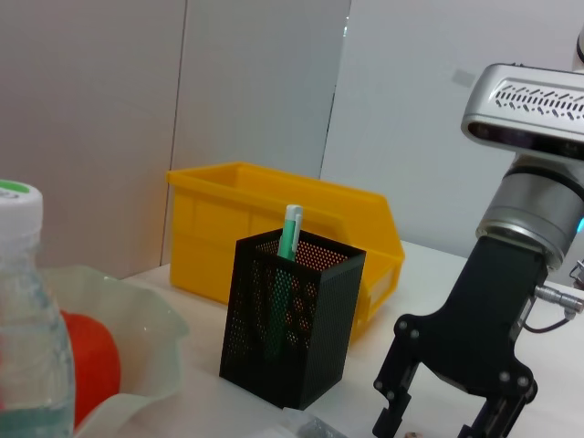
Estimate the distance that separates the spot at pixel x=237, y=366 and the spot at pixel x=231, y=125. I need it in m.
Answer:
Approx. 0.350 m
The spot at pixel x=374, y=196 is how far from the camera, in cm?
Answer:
Approx. 59.0 cm
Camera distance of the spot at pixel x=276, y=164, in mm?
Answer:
Approx. 810 mm
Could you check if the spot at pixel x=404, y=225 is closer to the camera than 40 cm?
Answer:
Nope
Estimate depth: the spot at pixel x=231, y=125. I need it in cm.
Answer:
Approx. 67.9 cm
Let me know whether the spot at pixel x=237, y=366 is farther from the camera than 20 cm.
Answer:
Yep
